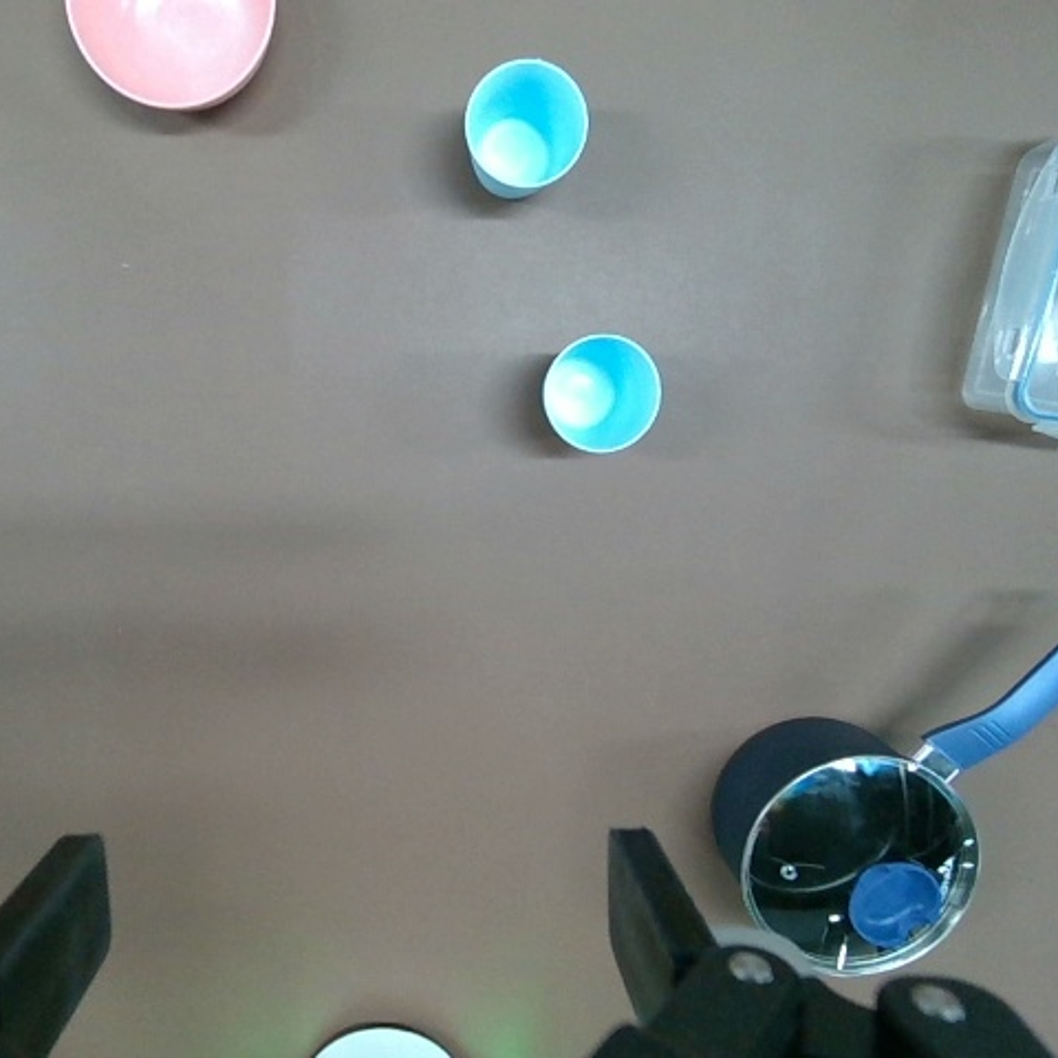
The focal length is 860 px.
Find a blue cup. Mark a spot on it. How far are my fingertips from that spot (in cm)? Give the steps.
Where the fingertips would meet: at (361, 843), depth ≈ 16.4 cm
Blue cup: at (600, 384), depth ≈ 61.8 cm
Ahead = object depth - fingertip depth = 61.8 - 16.4 = 45.4 cm
Right of the fingertips ≈ 14.3 cm
Down from the fingertips ≈ -16.7 cm
Total distance = √(ahead² + right² + down²) = √(45.4² + 14.3² + (-16.7)²) = 50.4 cm
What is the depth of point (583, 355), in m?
0.608
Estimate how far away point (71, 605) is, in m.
0.666
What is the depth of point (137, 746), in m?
0.686
